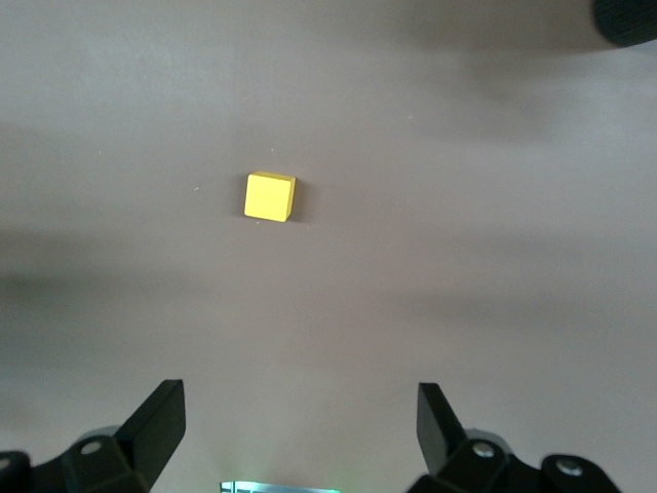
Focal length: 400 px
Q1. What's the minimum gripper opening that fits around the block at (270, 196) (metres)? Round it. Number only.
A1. 0.05

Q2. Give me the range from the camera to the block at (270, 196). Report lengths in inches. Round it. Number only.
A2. 18

